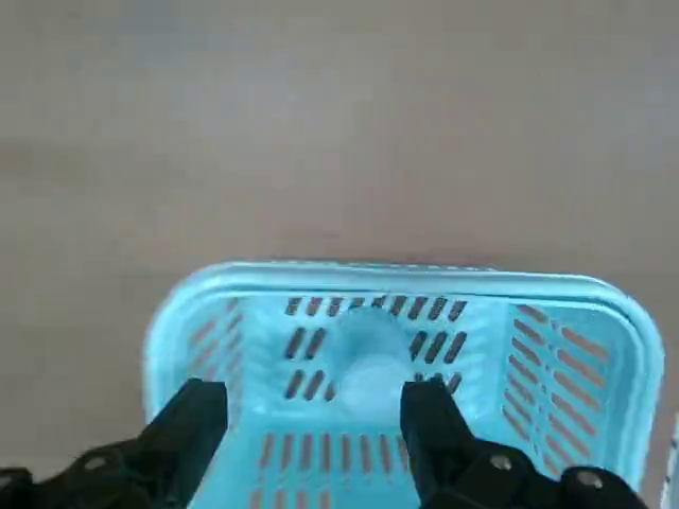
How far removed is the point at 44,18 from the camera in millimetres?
320

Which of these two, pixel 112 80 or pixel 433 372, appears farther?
pixel 433 372

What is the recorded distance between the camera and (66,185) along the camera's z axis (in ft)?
1.127

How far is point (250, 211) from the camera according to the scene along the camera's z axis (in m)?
0.352

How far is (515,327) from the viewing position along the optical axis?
35.8 cm

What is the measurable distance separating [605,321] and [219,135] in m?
0.307

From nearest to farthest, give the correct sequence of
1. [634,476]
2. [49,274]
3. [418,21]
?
1. [634,476]
2. [418,21]
3. [49,274]

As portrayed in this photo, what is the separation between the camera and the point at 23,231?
34.9 cm

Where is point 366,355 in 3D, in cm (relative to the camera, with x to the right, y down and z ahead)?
(1.7, 6.9, 29.2)

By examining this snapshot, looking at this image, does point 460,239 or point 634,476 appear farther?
point 460,239

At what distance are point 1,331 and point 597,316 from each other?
47.2cm

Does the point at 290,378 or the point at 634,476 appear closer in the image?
the point at 634,476

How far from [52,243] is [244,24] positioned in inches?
9.70

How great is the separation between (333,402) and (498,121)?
291 mm

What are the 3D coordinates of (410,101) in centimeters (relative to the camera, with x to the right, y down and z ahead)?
(5.6, -13.1, 34.0)

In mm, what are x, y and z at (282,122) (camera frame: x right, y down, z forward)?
(-50, -113, 340)

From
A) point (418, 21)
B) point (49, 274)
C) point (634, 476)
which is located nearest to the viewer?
point (634, 476)

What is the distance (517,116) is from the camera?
0.344 metres

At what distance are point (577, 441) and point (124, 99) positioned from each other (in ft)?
1.392

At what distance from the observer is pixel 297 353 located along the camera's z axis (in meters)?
0.375

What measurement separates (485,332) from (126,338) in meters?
0.327

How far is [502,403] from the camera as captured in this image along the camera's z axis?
1.240 ft

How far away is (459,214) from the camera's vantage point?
35.8cm
